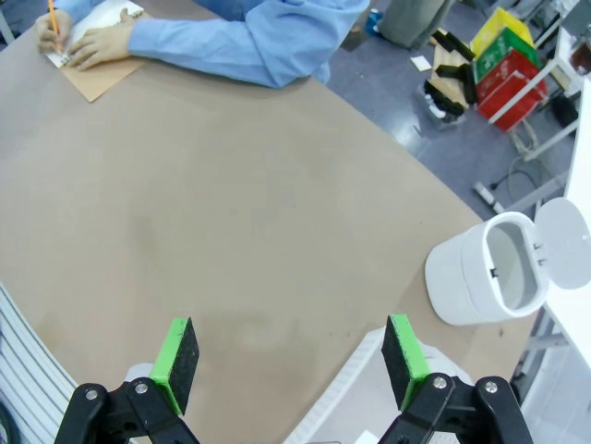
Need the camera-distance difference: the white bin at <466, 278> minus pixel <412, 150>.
-129.3 centimeters

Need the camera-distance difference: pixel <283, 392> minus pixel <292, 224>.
-6.8 centimeters

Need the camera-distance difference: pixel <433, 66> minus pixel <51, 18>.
148.8 centimeters

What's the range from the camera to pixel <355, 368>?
35.7 centimeters

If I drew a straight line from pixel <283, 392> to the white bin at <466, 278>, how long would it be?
26.8 centimeters

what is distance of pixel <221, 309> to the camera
40.7 centimeters

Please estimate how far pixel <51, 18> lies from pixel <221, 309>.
64.0 centimeters

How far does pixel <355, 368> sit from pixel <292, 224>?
20.7 centimeters

